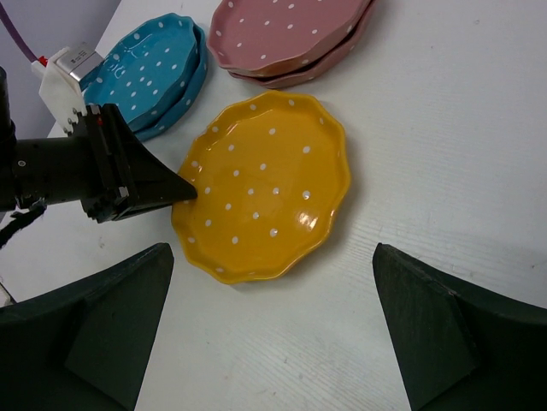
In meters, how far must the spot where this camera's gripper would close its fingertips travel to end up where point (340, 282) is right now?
0.14

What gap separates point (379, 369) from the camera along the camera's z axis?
0.24 meters

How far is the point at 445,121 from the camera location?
0.27m

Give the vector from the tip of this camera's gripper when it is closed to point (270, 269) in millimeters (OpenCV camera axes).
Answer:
(0, 36, 144)

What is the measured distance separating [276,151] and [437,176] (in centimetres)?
14.7

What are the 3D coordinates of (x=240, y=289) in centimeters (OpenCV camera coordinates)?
(-2.8, 8.0, 31.5)

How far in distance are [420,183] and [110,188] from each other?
25.2 centimetres

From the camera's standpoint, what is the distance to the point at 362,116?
312 mm

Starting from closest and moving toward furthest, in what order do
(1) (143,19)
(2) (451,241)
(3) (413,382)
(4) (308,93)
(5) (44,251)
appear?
1. (3) (413,382)
2. (2) (451,241)
3. (4) (308,93)
4. (5) (44,251)
5. (1) (143,19)

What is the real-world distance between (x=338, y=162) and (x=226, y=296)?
16.3 cm

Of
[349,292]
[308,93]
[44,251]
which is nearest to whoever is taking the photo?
[349,292]

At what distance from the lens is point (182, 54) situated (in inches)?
17.00

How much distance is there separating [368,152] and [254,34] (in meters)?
0.20

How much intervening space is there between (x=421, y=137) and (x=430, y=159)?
0.02 metres

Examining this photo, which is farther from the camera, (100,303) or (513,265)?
(513,265)

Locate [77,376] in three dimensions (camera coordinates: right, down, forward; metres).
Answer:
(-0.047, 0.041, 0.080)

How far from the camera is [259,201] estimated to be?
325 mm

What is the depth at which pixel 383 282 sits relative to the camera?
0.13 metres

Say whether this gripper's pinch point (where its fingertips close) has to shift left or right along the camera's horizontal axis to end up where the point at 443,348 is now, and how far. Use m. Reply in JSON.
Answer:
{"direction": "right", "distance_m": 0.045}

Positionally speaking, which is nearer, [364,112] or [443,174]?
[443,174]

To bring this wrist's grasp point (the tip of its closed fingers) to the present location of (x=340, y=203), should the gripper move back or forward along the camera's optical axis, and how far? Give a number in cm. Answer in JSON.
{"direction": "forward", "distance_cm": 12.8}

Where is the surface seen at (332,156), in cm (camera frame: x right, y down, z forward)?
(5.5, -4.3, 30.2)

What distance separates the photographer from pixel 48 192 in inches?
10.49

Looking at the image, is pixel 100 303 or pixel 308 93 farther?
pixel 308 93

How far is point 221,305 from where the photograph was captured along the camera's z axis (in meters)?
0.32

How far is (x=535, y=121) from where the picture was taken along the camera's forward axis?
0.799 ft

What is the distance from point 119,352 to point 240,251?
21.7 cm
